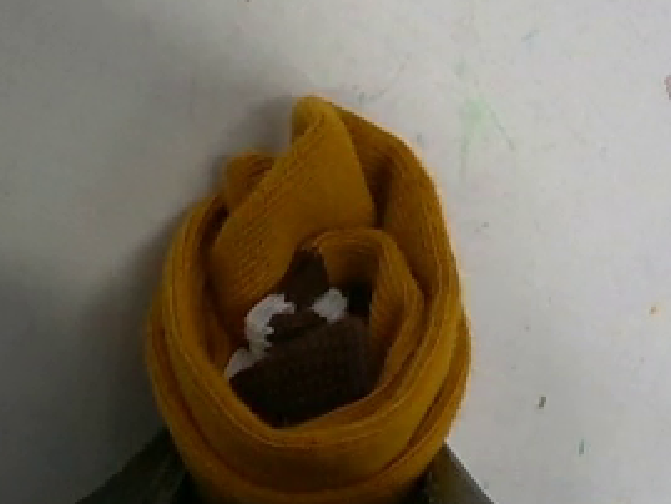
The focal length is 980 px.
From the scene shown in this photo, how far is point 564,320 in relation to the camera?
0.216 m

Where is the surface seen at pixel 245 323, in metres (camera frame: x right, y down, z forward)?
(-0.013, 0.010, 0.137)

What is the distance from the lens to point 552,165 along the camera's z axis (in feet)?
0.649

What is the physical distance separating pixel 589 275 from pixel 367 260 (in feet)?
0.313

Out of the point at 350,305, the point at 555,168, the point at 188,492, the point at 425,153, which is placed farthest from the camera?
the point at 555,168

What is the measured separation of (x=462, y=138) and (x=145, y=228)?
6.5 cm

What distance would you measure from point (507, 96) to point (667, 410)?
119 millimetres

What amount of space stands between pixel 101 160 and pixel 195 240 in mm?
17

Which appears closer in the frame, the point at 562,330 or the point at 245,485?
the point at 245,485

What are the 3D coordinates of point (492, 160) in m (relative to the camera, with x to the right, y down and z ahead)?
(0.030, -0.017, 0.185)

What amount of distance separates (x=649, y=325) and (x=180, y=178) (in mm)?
144

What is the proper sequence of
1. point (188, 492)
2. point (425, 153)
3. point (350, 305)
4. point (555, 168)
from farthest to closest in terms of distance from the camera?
point (555, 168) > point (425, 153) > point (350, 305) > point (188, 492)

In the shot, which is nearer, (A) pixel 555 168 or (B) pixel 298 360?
(B) pixel 298 360

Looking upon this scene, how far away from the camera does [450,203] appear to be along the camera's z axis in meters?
0.181

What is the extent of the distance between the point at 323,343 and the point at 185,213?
1.12 inches

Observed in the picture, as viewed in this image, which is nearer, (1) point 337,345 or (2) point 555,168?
(1) point 337,345

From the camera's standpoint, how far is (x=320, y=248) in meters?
0.137

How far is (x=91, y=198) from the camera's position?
0.133 meters

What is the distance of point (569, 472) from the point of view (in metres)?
0.235

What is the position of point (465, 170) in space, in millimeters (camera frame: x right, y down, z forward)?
(24, -15, 181)

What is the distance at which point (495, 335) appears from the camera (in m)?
0.200

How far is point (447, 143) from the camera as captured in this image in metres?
0.176

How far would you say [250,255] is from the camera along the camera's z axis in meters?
0.135
